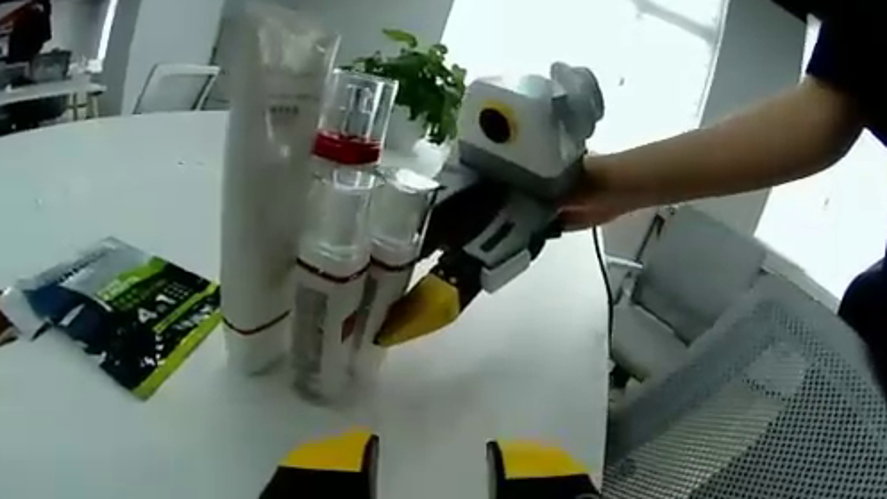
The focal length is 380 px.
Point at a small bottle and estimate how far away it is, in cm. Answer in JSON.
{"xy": [333, 253], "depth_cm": 15.3}
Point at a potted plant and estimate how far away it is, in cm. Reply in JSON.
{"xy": [430, 97], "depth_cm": 89.7}
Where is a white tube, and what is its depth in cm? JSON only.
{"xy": [278, 74], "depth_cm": 13.0}
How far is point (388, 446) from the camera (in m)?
0.181
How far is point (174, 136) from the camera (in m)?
0.585
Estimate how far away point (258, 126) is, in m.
0.133
